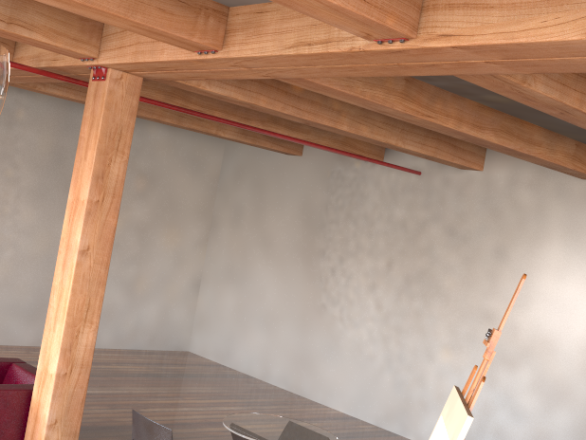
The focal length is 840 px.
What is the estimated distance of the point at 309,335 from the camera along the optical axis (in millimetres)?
11029

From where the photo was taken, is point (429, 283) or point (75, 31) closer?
point (75, 31)

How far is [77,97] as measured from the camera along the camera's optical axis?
9.15m

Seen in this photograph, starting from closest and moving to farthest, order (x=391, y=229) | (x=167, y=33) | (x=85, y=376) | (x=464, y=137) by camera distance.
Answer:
(x=167, y=33) → (x=85, y=376) → (x=464, y=137) → (x=391, y=229)

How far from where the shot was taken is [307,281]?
11.2m

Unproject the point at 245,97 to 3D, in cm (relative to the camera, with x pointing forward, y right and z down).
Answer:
(700, -40, -103)

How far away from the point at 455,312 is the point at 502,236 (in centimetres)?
101

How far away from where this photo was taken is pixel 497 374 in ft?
29.5

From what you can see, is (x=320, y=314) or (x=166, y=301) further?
(x=166, y=301)

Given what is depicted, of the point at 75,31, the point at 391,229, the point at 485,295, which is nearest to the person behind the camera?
the point at 75,31

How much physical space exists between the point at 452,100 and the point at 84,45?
2.81m

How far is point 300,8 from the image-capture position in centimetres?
369

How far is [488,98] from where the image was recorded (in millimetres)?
6486

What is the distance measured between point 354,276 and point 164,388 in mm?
2702

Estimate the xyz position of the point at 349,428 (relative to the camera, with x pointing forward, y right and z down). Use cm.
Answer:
(969, 64, 237)

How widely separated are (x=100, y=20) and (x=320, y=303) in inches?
269

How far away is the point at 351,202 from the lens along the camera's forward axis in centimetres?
1080

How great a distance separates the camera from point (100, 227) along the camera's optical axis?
20.4 feet

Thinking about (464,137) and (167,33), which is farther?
(464,137)

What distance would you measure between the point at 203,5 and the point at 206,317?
8276 mm

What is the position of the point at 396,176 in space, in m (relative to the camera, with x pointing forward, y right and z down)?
(10.32, 1.27, -0.53)

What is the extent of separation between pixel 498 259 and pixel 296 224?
319 centimetres

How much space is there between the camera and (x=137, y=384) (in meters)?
9.92
